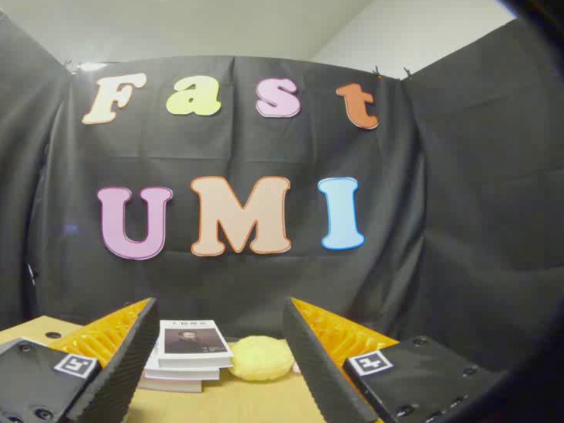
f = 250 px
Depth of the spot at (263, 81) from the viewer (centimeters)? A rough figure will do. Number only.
110
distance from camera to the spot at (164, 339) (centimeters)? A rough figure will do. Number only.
50
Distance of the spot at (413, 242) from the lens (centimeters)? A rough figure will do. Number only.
108
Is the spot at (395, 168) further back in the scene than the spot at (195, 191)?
yes
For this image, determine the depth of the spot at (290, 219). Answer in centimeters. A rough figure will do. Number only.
99
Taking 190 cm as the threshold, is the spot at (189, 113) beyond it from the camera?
no
